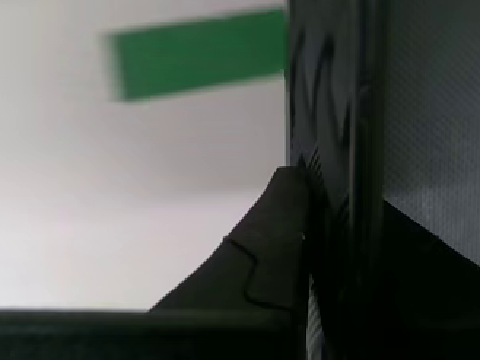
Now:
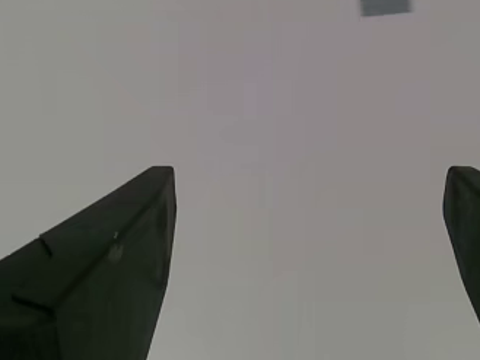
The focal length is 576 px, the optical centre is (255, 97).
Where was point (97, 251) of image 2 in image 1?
on the gripper
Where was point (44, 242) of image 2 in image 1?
on the gripper
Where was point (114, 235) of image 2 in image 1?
on the gripper
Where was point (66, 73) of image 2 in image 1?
out of view
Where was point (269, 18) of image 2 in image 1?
out of view
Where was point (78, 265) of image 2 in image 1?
on the gripper
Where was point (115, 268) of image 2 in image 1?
on the gripper
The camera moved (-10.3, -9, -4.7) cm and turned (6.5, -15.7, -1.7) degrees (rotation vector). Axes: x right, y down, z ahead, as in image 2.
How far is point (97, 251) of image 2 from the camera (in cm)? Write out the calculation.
Match in image 1: it moves with the camera, so can't triangulate
Depth ≈ 7.0 cm
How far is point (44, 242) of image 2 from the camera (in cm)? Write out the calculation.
Match in image 1: it moves with the camera, so can't triangulate
Depth ≈ 7.2 cm
